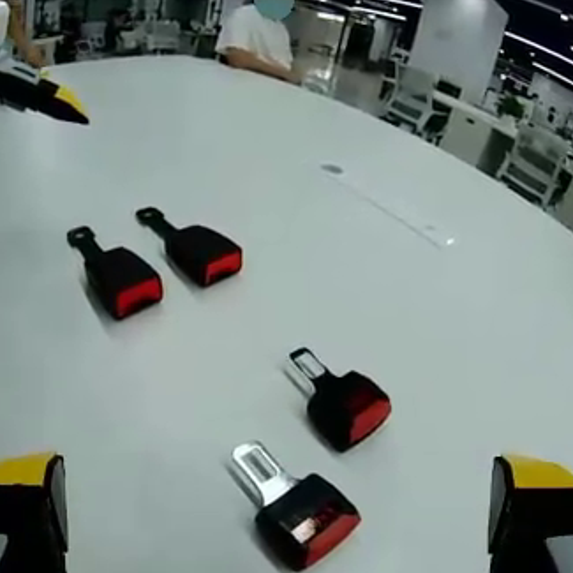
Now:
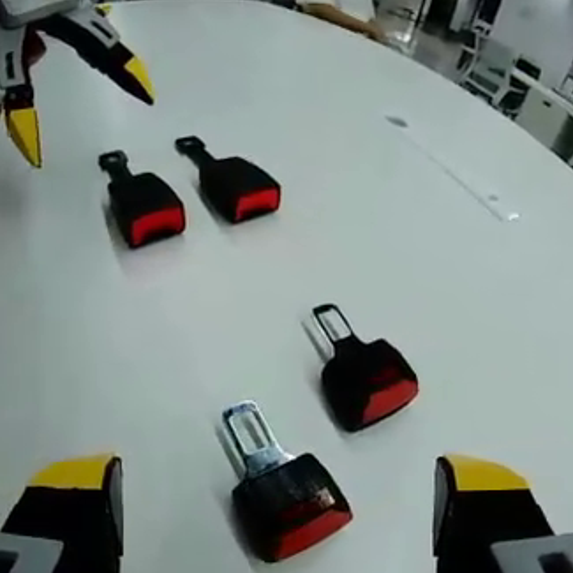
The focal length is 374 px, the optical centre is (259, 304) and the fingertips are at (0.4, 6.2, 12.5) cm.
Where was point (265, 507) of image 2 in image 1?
[285, 525]
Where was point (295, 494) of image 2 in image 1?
[309, 510]
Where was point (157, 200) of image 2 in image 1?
[134, 273]
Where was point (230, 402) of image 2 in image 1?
[234, 443]
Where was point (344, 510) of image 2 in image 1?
[354, 516]
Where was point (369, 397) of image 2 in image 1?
[352, 420]
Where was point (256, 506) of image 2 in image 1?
[277, 526]
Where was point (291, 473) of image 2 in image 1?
[302, 493]
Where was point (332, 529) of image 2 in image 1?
[345, 534]
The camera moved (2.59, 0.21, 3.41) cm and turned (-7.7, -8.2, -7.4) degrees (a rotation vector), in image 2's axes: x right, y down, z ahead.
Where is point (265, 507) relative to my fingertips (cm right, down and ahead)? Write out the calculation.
In image 1: (285, 525)
Lens distortion: significant, but it mostly cancels in the depth
Corrected for the turn = (285, 525) rotated by (7.7, 8.2, 7.4) degrees = (312, 469)
Parallax in x = 312 - 265 = 47 px
Pixels from centre = 312 - 259 = 53 px
Depth = (focal length * move right - pixels from centre * move ahead) / parallax = (374 * 2.59 - 53 * 3.41) / 47 = (968.66 - 180.73) / 47 = 787.93 / 47 = 16.8 cm
Right of the camera: about 0.3 cm
Down from the camera: about 10.2 cm
From the fingertips = (right, down, depth) - fingertips = (0.3, 10.2, 16.8) - (0.4, 6.2, 12.5) = (-0.1, 4.0, 4.3) cm
If I closed now, would that point be between the fingertips? no
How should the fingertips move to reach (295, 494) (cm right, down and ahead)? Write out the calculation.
In image 1: (309, 510)
Lens distortion: significant, but it mostly cancels in the depth
Corrected for the turn = (309, 510) rotated by (7.7, 8.2, 7.4) degrees = (337, 460)
Parallax in x = 337 - 295 = 42 px
Pixels from centre = 337 - 259 = 78 px
Depth = (focal length * move right - pixels from centre * move ahead) / parallax = (374 * 2.59 - 78 * 3.41) / 42 = (968.66 - 265.98) / 42 = 702.68 / 42 = 16.7 cm
Right of the camera: about 1.7 cm
Down from the camera: about 9.4 cm
From the fingertips = (right, down, depth) - fingertips = (1.7, 9.4, 16.7) - (0.4, 6.2, 12.5) = (1.3, 3.2, 4.2) cm
If I closed now, would that point be between the fingertips? no
